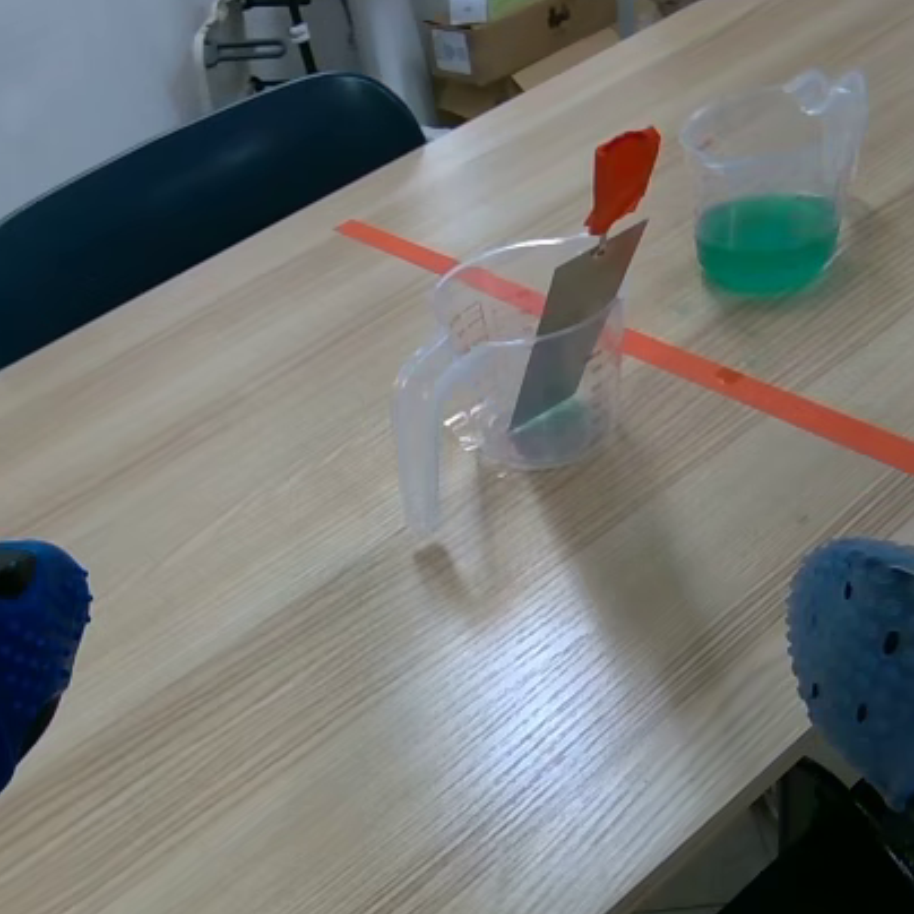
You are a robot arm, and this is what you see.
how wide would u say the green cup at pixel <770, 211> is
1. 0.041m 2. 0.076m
2. 0.076m
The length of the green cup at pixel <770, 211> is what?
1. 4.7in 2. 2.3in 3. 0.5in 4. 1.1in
1. 4.7in
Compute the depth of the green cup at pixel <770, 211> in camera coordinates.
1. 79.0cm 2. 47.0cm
2. 47.0cm
